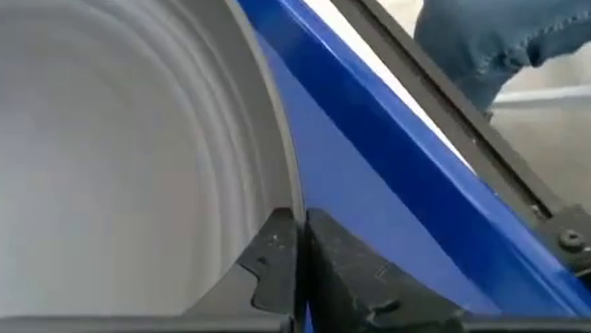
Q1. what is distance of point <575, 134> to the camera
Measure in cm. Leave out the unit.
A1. 96.4

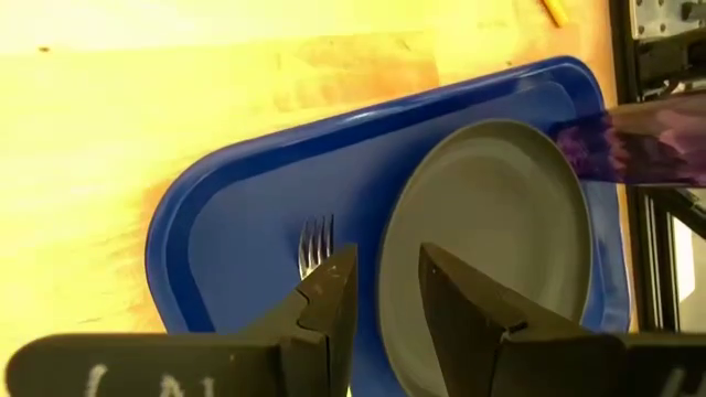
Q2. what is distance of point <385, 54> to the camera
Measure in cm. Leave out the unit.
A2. 27.1

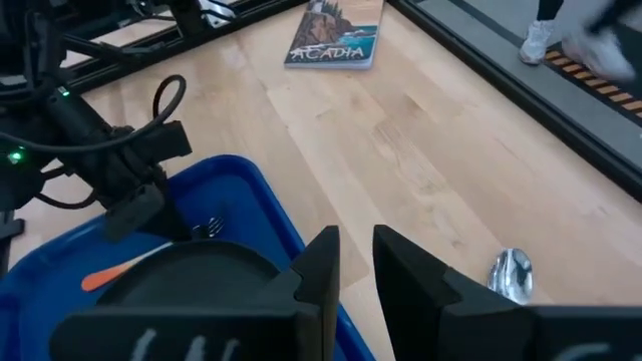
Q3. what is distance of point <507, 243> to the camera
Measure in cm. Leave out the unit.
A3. 35.0

